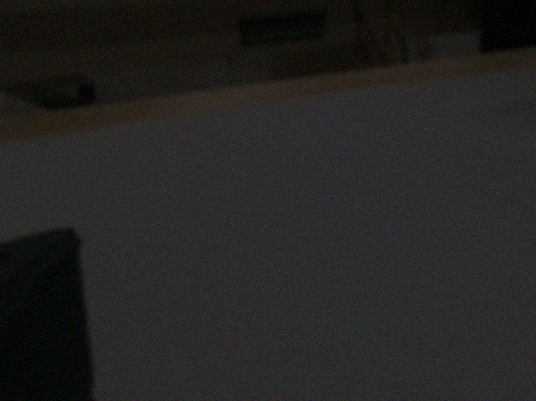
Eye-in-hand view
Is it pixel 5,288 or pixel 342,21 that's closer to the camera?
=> pixel 5,288
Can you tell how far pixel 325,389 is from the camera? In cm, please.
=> 23.8 centimetres
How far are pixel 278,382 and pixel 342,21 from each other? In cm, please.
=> 150.7 centimetres
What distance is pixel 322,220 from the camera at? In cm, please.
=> 34.0 centimetres
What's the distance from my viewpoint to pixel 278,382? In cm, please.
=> 24.1 centimetres
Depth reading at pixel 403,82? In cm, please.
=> 53.2 centimetres
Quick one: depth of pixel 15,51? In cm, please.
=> 141.4 centimetres
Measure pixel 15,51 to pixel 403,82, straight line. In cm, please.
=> 106.2 centimetres
